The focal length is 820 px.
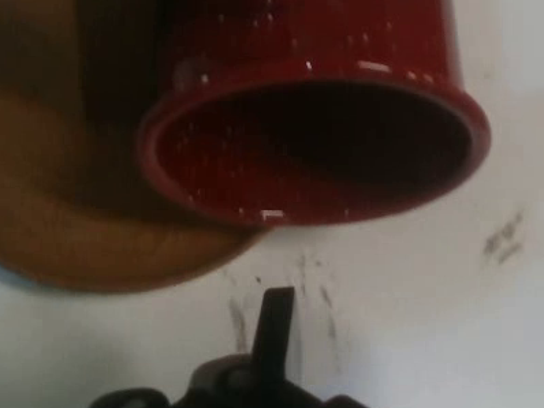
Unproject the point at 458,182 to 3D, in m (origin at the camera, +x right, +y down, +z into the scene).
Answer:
(0.055, -0.006, 0.241)

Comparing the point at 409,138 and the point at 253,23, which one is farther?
the point at 409,138

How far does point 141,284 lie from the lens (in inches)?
11.09

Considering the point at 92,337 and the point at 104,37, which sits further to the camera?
the point at 92,337

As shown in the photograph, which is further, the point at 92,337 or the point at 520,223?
the point at 520,223

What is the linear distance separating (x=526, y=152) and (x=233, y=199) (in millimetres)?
136

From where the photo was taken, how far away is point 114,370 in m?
0.28

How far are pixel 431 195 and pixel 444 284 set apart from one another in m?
0.07

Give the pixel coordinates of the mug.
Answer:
(315, 44)

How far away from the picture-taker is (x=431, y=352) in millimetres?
300

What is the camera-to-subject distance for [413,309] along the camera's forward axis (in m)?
0.30

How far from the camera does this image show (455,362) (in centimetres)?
30.1

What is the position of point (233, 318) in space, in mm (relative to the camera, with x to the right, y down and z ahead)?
(-13, 40, 291)

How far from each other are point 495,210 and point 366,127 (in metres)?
0.08

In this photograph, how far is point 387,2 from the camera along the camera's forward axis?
0.665ft

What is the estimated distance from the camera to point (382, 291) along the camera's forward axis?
30.4 cm

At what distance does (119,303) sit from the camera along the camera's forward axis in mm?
287
